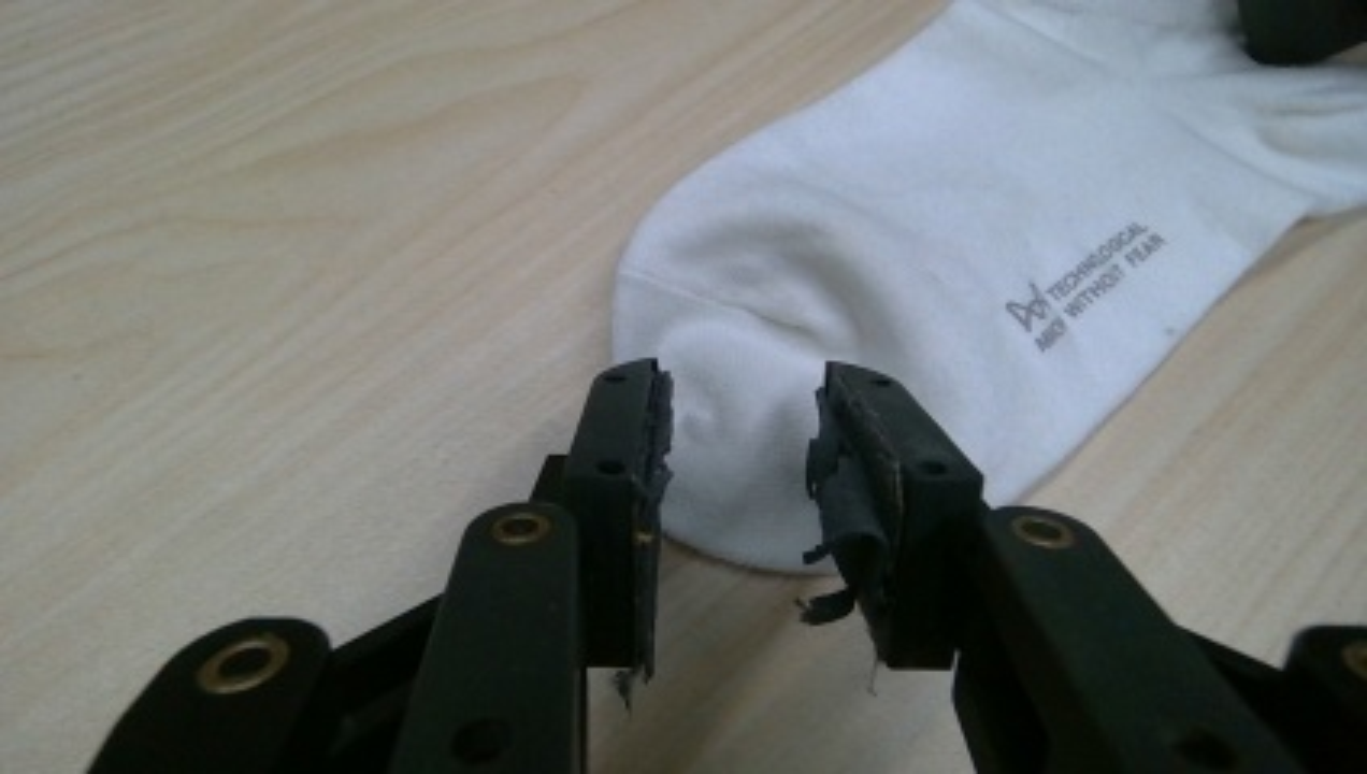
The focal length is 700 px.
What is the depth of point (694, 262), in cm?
11.3
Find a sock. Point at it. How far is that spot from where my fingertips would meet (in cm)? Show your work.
Where the fingertips would meet: at (743, 433), depth: about 11.4 cm
Sock: at (981, 230), depth: about 12.0 cm
Forward = object depth - fingertip depth = 12.0 - 11.4 = 0.6 cm
Right of the fingertips: about 4.2 cm
Down from the fingertips: about -3.4 cm
Total distance = sqrt(forward^2 + right^2 + down^2) = sqrt(0.6^2 + 4.2^2 + (-3.4)^2) = 5.4 cm
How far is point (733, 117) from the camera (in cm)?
14.8
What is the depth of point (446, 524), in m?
0.109
